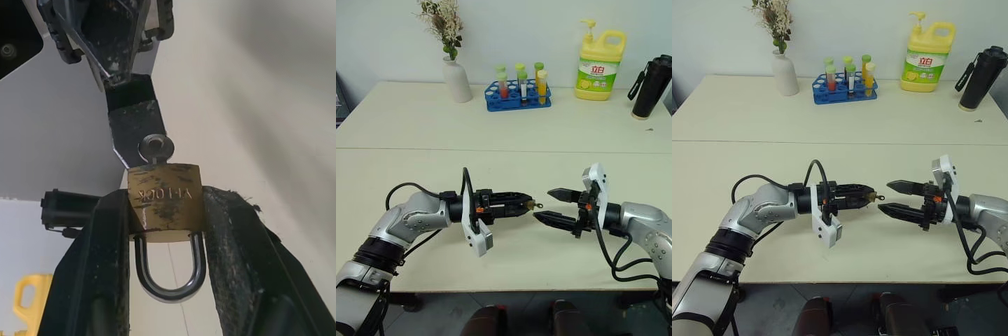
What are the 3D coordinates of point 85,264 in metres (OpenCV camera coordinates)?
(-0.017, 0.020, 0.063)

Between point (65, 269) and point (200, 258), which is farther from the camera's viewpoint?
point (200, 258)

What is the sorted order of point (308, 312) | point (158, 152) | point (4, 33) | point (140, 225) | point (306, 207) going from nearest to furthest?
1. point (308, 312)
2. point (140, 225)
3. point (158, 152)
4. point (4, 33)
5. point (306, 207)

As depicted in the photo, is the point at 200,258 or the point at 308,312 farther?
the point at 200,258

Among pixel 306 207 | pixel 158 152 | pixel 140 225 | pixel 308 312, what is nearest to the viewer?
pixel 308 312

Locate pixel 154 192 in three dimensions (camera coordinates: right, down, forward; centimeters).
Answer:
(-0.4, 0.7, 9.3)

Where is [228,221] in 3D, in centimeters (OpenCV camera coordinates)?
(1.4, 1.3, 7.5)

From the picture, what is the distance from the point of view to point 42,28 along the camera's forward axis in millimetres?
155

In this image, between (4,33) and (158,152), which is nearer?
(158,152)

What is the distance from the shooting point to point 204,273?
9.8 cm

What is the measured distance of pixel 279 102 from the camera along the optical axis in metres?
0.214

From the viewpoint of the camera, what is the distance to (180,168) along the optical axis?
9.7 centimetres

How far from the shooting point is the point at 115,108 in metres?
0.134

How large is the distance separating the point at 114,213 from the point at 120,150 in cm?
4.5

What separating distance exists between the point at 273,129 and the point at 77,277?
0.614 feet

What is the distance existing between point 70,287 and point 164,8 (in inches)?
4.43

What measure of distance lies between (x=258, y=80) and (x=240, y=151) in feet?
0.186

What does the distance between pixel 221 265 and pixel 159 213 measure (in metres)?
0.023

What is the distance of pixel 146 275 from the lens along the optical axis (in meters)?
0.101

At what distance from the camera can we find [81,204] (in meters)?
0.588

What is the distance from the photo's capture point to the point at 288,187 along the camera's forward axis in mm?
199

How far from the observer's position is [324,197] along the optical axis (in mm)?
172

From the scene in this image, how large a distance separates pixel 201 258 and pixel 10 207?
90.7 centimetres
